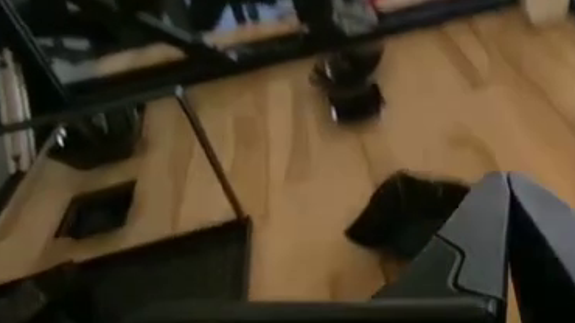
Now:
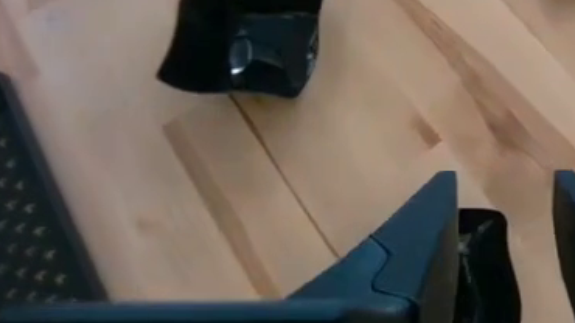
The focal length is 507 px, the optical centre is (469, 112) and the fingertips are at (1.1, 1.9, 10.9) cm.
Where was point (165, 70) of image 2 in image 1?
[349, 230]
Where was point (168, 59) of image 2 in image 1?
[353, 225]
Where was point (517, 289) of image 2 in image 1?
out of view
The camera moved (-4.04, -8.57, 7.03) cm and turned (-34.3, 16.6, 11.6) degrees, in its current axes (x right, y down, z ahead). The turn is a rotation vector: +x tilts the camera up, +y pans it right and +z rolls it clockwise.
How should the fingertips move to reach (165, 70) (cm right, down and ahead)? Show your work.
Match in image 1: (349, 230)
Lens distortion: small
Corrected for the turn = (349, 230) rotated by (34.3, -16.6, -11.6) degrees = (165, -46)
Disparity in y = -46 - 70 = -116 px
Pixels from centre = -46 - 112 = -158 px
Depth = (focal length × move down - pixels from centre × move ahead) / disparity = (507 × (-8.57) - (-158) × 7.03) / (-116) = (-4344.99 - (-1110.74)) / (-116) = -3234.25 / (-116) = 27.9 cm
Right of the camera ≈ -17.0 cm
Down from the camera ≈ -2.3 cm
From the fingertips = (right, down, depth) - fingertips = (-17.0, -2.3, 27.9) - (1.1, 1.9, 10.9) = (-18.1, -4.2, 17.0) cm
Would closing now pinch that exact spot? no
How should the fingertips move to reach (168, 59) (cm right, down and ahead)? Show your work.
Match in image 1: (353, 225)
Lens distortion: small
Corrected for the turn = (353, 225) rotated by (34.3, -16.6, -11.6) degrees = (167, -52)
Disparity in y = -52 - 59 = -111 px
Pixels from centre = -52 - 112 = -164 px
Depth = (focal length × move down - pixels from centre × move ahead) / disparity = (507 × (-8.57) - (-164) × 7.03) / (-111) = (-4344.99 - (-1152.92)) / (-111) = -3192.07 / (-111) = 28.8 cm
Right of the camera ≈ -17.3 cm
Down from the camera ≈ -3.0 cm
From the fingertips = (right, down, depth) - fingertips = (-17.3, -3.0, 28.8) - (1.1, 1.9, 10.9) = (-18.4, -4.9, 17.9) cm
Would closing now pinch that exact spot? no
